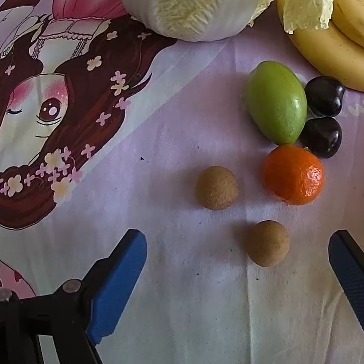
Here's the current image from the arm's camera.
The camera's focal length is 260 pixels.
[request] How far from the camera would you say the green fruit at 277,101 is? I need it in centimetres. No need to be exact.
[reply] About 14 cm.
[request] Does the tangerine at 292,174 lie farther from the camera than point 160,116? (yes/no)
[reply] No.
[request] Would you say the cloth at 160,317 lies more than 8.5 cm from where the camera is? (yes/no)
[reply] Yes.
